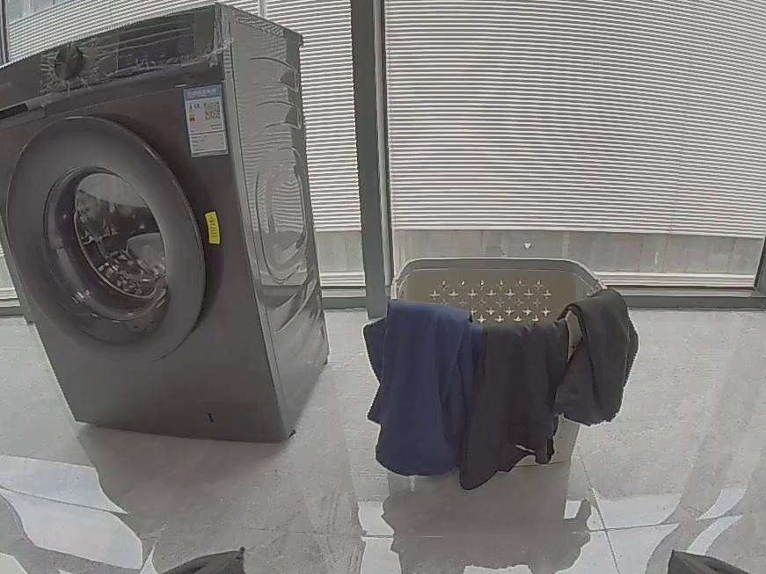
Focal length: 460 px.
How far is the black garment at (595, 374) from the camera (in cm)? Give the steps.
Actual span: about 22.2 cm
Endpoints: (589, 424), (607, 288)
Span in pixels = sqrt((607 - 589)^2 + (424 - 288)^2) = 137 px
Depth = focal length * actual span / span in pixels = 460 * 22.2 / 137 = 74.5 cm
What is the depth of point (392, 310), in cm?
71.6
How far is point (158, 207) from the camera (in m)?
0.671
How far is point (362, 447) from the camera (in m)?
0.936
